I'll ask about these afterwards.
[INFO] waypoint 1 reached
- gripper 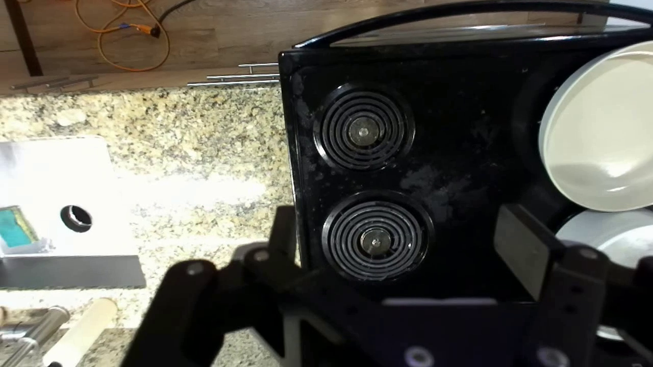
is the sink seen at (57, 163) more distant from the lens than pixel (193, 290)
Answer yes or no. yes
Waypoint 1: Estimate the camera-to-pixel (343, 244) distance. 0.785 meters
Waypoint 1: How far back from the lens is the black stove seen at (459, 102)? 0.673 meters
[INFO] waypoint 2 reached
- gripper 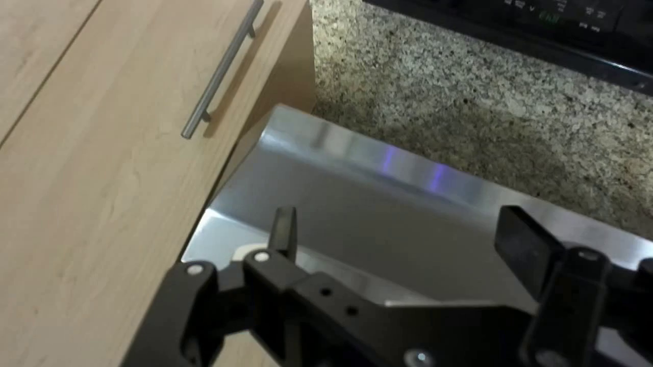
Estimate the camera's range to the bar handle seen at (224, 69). 0.432 meters
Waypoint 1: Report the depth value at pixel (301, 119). 0.690 meters
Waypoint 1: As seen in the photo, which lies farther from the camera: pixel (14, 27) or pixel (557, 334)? pixel (14, 27)
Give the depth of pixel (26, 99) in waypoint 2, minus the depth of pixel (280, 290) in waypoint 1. 0.366 meters
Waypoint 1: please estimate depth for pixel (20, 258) 0.985 meters
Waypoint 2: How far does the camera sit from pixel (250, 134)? 0.355 meters
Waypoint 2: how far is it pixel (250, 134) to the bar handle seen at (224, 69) 0.124 meters
